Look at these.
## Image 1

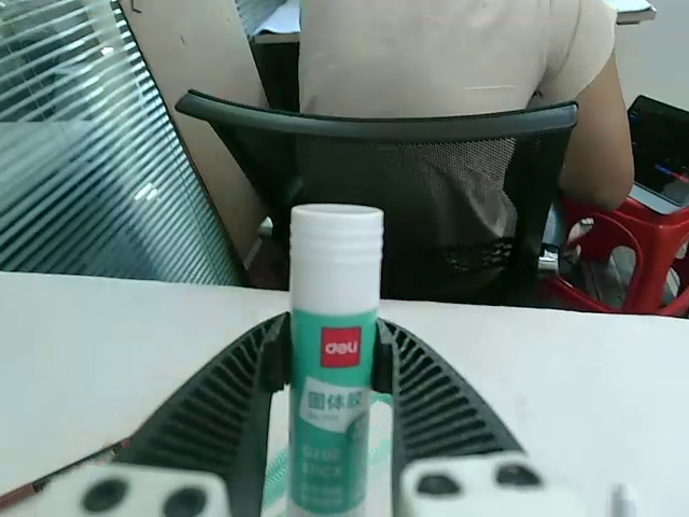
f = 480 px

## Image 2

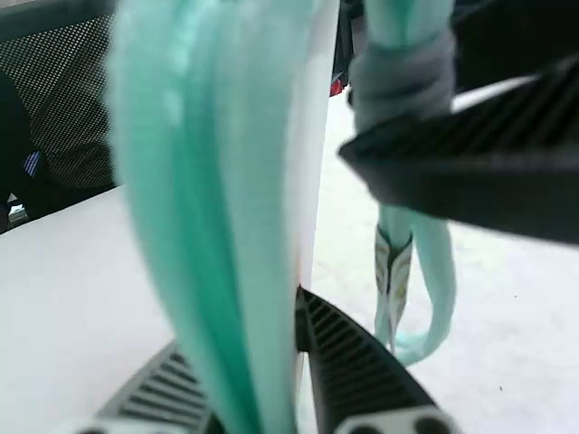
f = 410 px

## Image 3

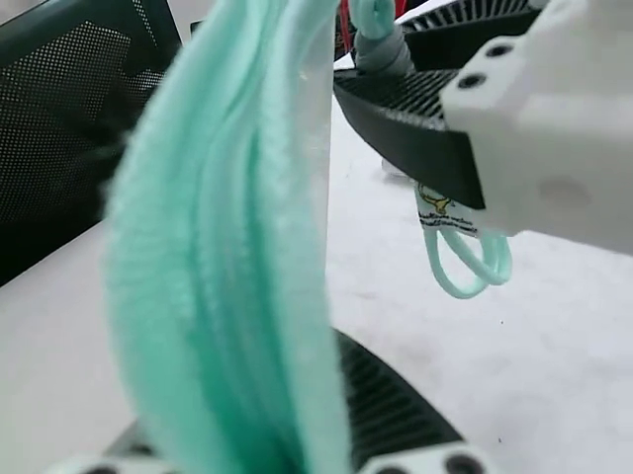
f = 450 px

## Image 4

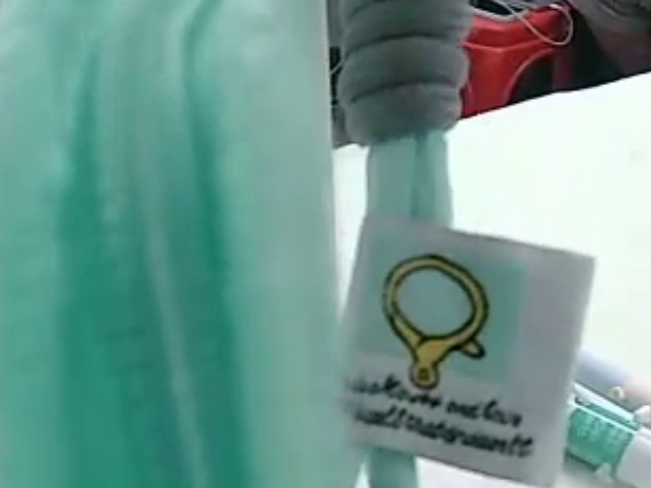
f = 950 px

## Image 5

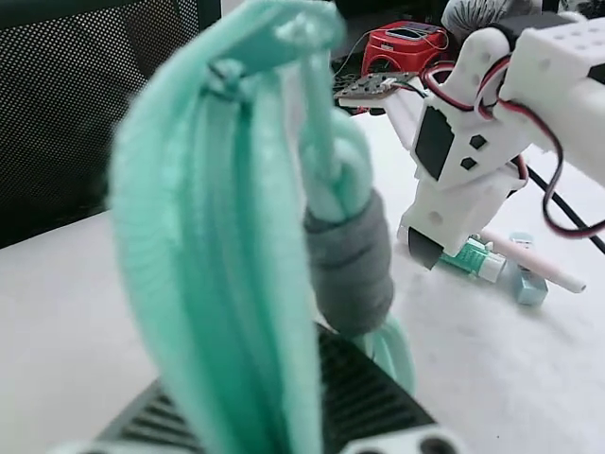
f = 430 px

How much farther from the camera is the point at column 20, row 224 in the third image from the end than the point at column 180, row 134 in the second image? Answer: 46.3 cm
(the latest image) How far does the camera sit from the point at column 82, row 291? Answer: 30.8 cm
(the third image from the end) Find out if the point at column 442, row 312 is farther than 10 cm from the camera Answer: yep
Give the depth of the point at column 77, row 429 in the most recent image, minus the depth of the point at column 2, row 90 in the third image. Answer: -21.0 cm
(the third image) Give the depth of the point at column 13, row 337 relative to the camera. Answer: 35.0 cm
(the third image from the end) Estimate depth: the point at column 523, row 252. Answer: 25.6 cm
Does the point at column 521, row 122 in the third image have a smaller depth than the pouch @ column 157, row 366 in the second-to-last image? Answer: yep
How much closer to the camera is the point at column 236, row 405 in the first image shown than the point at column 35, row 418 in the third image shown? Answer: 19.3 cm
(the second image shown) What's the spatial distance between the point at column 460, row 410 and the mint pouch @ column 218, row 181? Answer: 19.0 cm
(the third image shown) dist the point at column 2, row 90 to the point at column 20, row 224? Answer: 16.5 cm
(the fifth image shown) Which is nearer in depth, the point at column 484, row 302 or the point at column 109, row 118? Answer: the point at column 484, row 302
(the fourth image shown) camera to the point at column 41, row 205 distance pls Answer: 11.5 cm
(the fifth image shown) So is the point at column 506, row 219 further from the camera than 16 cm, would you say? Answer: yep
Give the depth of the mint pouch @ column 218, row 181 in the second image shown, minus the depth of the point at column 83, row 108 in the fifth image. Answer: -41.3 cm
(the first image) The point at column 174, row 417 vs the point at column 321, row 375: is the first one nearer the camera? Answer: yep
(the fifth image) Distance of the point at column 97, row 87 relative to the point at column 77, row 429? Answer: 38.2 cm
